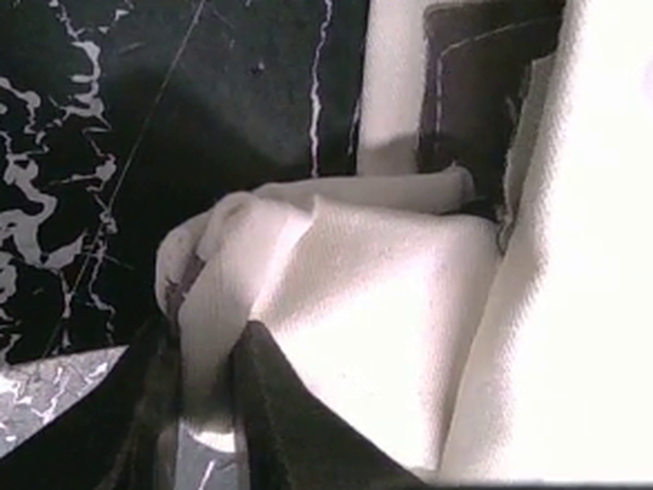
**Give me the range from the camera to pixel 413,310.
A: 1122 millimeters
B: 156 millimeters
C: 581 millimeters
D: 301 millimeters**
B: 156 millimeters

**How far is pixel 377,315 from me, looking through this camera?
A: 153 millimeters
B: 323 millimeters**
A: 153 millimeters

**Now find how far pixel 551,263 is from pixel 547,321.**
11 millimeters

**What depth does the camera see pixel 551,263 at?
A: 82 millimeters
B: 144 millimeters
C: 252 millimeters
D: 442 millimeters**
B: 144 millimeters

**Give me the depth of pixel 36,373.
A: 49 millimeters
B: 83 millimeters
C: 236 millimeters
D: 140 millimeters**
D: 140 millimeters

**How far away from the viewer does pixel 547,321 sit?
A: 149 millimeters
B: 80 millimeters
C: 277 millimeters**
A: 149 millimeters

